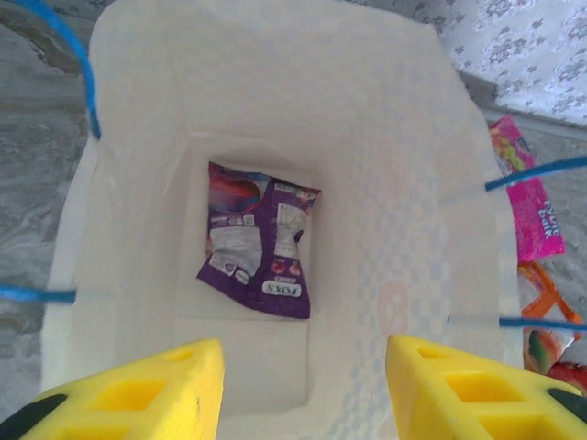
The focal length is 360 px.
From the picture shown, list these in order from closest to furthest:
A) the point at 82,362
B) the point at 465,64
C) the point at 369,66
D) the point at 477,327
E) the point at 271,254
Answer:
the point at 82,362 < the point at 477,327 < the point at 369,66 < the point at 271,254 < the point at 465,64

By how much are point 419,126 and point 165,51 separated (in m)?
0.173

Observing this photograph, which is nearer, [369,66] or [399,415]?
[399,415]

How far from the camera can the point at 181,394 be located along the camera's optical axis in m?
0.064

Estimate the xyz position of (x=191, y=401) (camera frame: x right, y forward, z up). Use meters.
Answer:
(-0.020, 0.068, -0.034)

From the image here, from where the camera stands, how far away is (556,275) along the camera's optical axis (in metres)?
0.525

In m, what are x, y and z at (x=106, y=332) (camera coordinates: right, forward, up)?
(-0.095, 0.178, -0.056)

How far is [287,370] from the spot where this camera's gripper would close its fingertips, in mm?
345

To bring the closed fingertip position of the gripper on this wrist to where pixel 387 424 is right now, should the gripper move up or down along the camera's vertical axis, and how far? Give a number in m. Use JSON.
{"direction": "down", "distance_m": 0.109}

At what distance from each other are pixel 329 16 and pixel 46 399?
0.705ft

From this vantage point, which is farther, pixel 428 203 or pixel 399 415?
pixel 428 203

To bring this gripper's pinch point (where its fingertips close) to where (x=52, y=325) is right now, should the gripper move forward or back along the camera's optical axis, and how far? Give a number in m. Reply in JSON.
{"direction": "forward", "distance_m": 0.045}

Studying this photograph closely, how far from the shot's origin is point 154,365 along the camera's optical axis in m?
0.074

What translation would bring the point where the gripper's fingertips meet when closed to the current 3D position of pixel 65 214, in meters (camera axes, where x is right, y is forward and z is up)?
(-0.100, 0.058, 0.038)

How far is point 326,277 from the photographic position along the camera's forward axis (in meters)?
0.410

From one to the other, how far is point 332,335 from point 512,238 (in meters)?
0.232

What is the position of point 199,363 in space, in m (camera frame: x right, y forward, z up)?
(-0.021, 0.075, -0.030)

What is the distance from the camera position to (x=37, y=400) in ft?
0.206

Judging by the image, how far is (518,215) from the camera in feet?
1.511

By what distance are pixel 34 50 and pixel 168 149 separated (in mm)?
274

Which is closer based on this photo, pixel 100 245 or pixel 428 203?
pixel 100 245

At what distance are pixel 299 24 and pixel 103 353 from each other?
0.208 meters

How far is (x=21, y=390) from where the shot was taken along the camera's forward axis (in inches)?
13.74

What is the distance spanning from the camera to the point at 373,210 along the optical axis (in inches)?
12.45

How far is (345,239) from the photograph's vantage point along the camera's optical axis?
1.224ft

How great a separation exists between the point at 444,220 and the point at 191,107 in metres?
0.222

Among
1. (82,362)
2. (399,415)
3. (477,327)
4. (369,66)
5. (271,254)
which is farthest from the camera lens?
(271,254)
